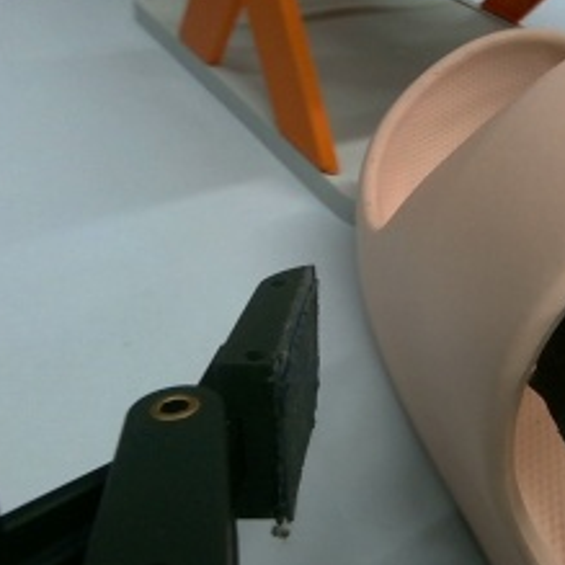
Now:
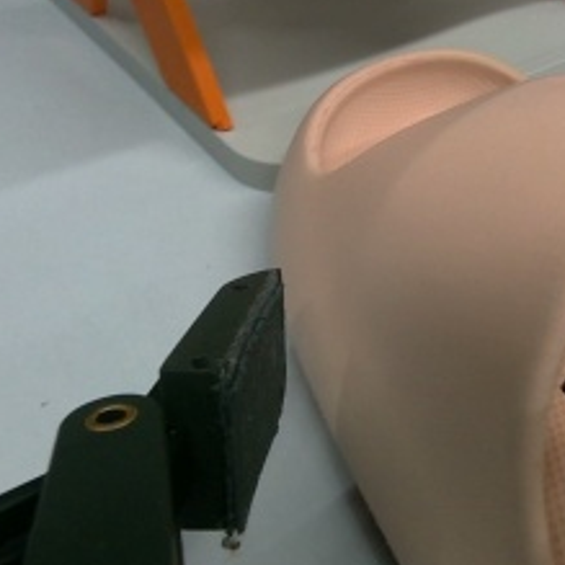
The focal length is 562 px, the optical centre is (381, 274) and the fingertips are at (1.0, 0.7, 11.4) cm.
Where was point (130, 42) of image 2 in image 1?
[243, 90]
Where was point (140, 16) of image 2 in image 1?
[263, 68]
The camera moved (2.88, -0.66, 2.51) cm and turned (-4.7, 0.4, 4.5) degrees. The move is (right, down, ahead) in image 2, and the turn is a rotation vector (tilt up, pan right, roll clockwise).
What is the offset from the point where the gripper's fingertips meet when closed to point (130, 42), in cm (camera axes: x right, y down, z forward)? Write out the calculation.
Match in image 1: (243, 90)
Lens distortion: small
With the camera's turn undone = (243, 90) rotated by (4.7, -0.4, -4.5) degrees = (218, 49)
Shift in x = 218 - 130 = 88 px
Pixels from centre = 218 - 381 = -163 px
Depth = (focal length · move right - pixels from centre · move ahead) / shift = (562 · 2.88 - (-163) · 2.51) / 88 = (1618.56 - (-409.13)) / 88 = 2027.69 / 88 = 23.0 cm
Right of the camera = (x - centre x) · depth / focal length = (130 - 381) · 23.0 / 562 = -10.3 cm
Down from the camera = (y - centre y) · depth / focal length = (42 - 274) · 23.0 / 562 = -9.5 cm
From the fingertips = (right, down, depth) - fingertips = (-10.3, -9.5, 23.0) - (1.0, 0.7, 11.4) = (-11.3, -10.2, 11.6) cm
Between the fingers? no
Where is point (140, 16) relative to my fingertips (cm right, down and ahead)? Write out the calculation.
Match in image 1: (263, 68)
Lens distortion: small
With the camera's turn undone = (263, 68) rotated by (4.7, -0.4, -4.5) degrees = (237, 24)
Shift in x = 237 - 140 = 97 px
Pixels from centre = 237 - 381 = -144 px
Depth = (focal length · move right - pixels from centre · move ahead) / shift = (562 · 2.88 - (-144) · 2.51) / 97 = (1618.56 - (-361.44)) / 97 = 1980 / 97 = 20.4 cm
Right of the camera = (x - centre x) · depth / focal length = (140 - 381) · 20.4 / 562 = -8.7 cm
Down from the camera = (y - centre y) · depth / focal length = (16 - 274) · 20.4 / 562 = -9.4 cm
From the fingertips = (right, down, depth) - fingertips = (-8.7, -9.4, 20.4) - (1.0, 0.7, 11.4) = (-9.7, -10.1, 9.0) cm
Between the fingers? no
